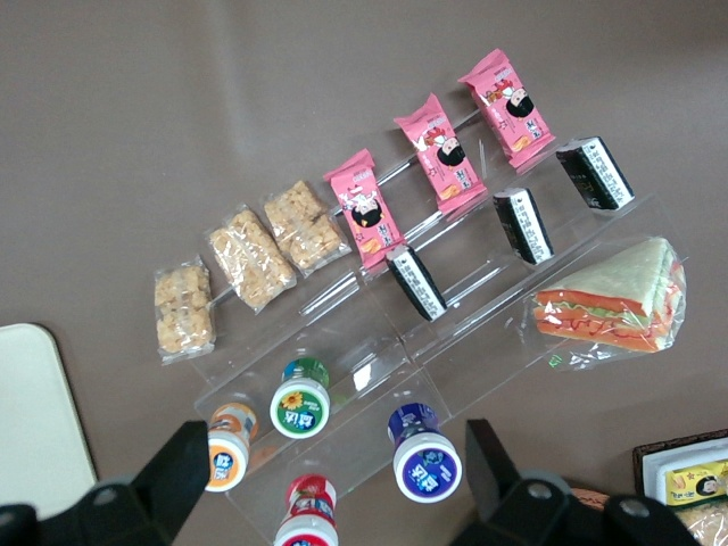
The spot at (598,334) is 21.3 centimeters above the table.
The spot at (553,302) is 17.5 centimeters above the table.
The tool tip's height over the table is 41.3 centimeters.
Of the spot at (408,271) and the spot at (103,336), the spot at (408,271) is higher.
